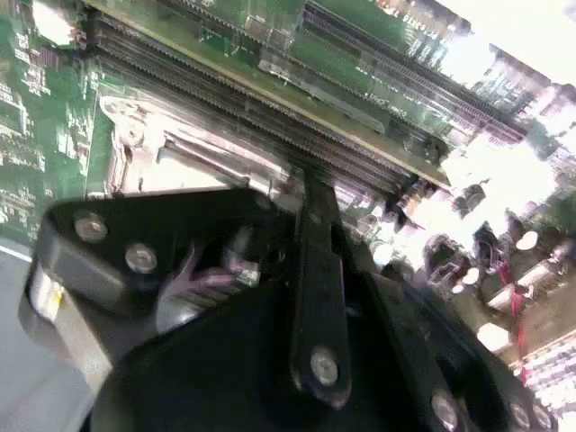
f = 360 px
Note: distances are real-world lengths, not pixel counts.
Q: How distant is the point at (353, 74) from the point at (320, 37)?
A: approx 1.7 cm
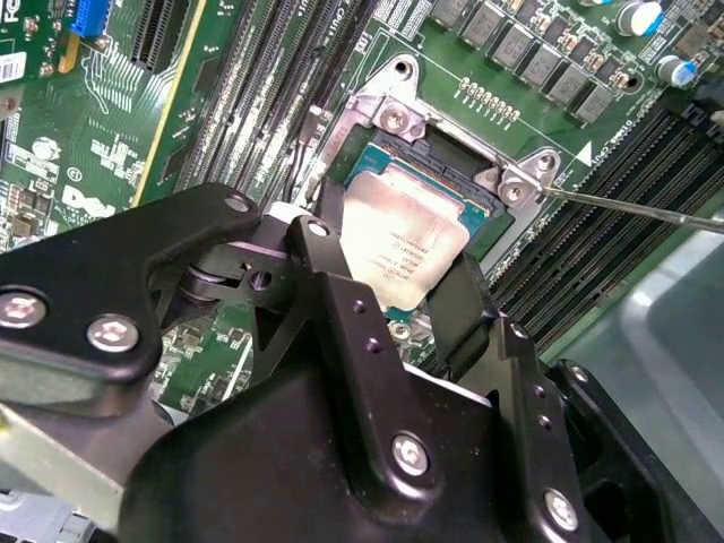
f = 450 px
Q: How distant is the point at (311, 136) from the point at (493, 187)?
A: approx 6.3 cm
